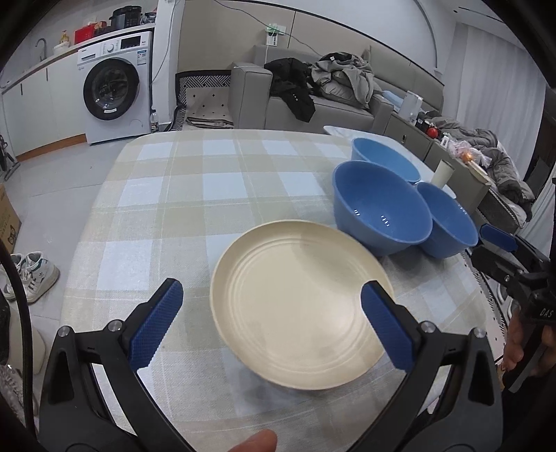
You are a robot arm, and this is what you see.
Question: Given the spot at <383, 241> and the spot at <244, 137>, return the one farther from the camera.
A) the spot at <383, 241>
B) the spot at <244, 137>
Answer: B

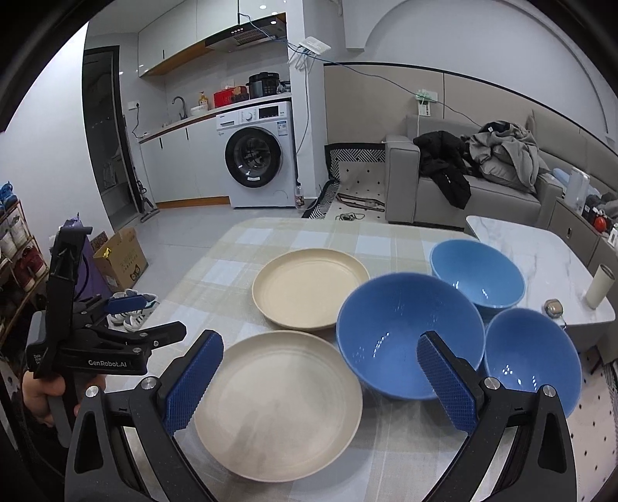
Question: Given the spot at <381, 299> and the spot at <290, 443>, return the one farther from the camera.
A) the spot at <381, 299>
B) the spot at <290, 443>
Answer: A

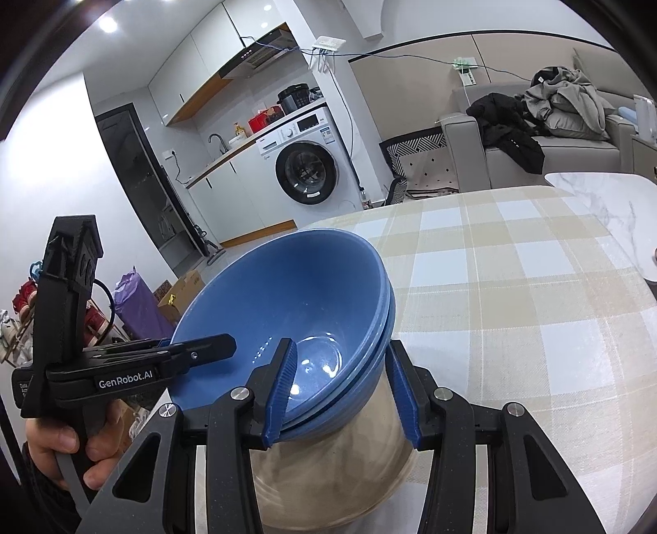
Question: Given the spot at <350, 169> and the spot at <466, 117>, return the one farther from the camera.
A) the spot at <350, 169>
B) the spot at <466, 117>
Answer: A

